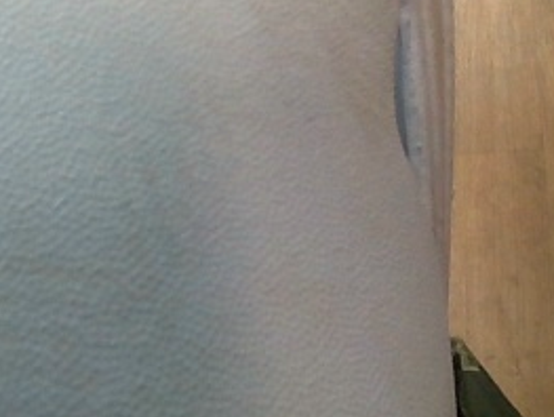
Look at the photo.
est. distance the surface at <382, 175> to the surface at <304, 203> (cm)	1
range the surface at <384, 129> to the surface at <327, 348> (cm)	2
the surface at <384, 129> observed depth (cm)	8
